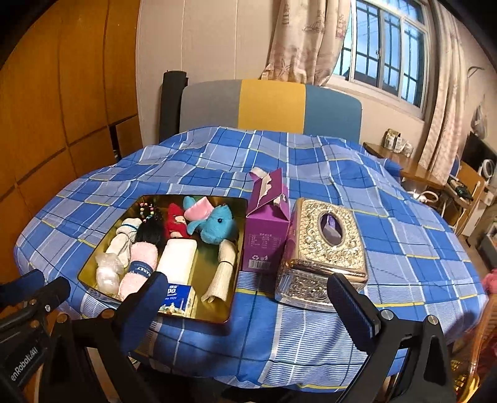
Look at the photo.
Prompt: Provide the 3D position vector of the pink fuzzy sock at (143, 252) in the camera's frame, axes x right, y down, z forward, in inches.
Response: (-7.1, 2.5, 11.6)

